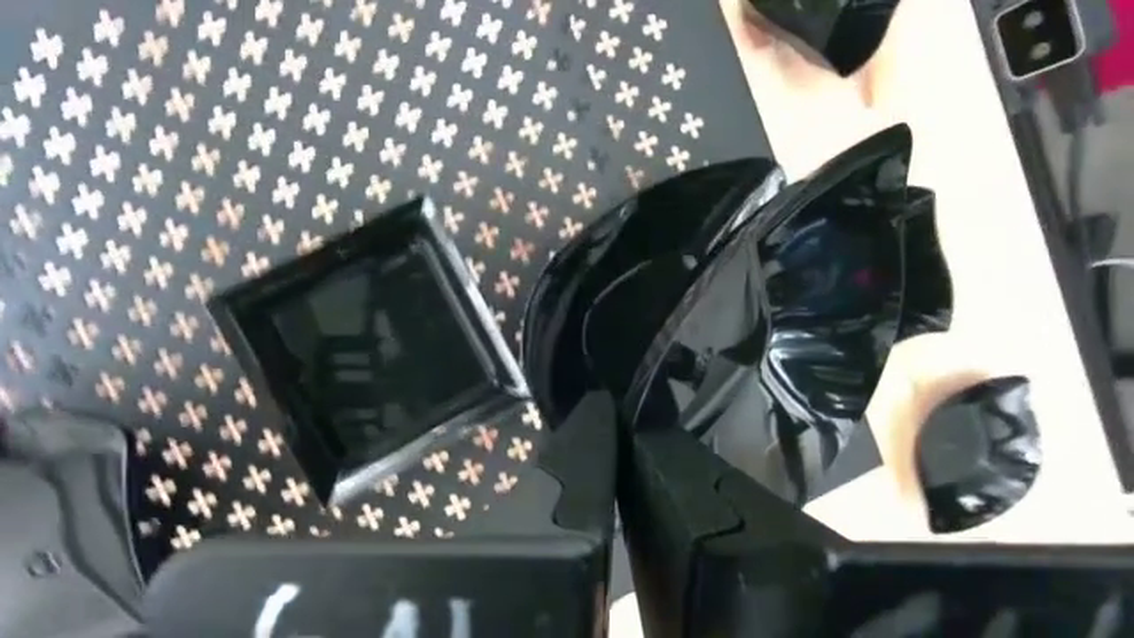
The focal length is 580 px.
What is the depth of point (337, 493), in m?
0.151
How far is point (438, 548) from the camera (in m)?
0.034
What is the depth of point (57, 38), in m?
0.149
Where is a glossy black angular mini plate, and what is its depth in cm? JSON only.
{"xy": [360, 330], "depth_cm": 15.9}
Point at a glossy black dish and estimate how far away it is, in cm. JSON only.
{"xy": [978, 427], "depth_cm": 36.4}
